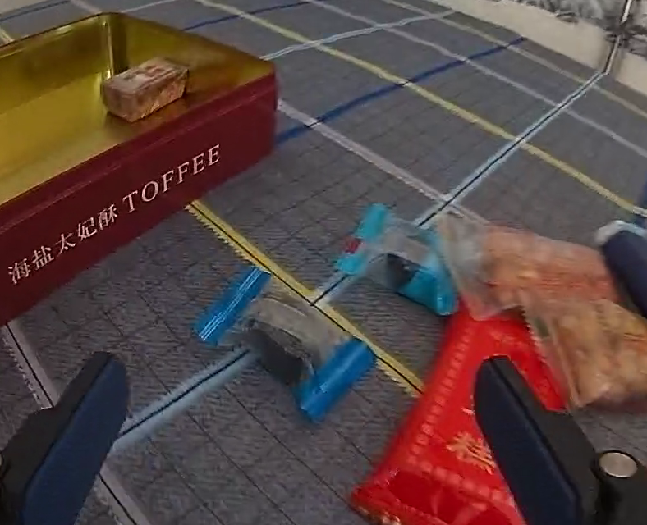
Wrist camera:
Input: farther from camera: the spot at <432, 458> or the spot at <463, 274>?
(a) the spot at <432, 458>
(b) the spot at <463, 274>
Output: b
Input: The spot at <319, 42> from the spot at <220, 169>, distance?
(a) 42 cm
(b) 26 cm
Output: b
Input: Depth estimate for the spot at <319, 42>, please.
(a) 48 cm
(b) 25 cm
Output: a
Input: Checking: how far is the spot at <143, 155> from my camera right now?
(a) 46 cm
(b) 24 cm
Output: b
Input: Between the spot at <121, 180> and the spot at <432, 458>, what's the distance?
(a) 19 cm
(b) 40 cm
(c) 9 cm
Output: a
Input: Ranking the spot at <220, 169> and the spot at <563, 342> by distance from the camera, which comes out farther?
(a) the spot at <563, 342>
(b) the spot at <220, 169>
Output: b
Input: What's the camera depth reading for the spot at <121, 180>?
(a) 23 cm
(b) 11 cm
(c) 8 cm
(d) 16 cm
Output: a
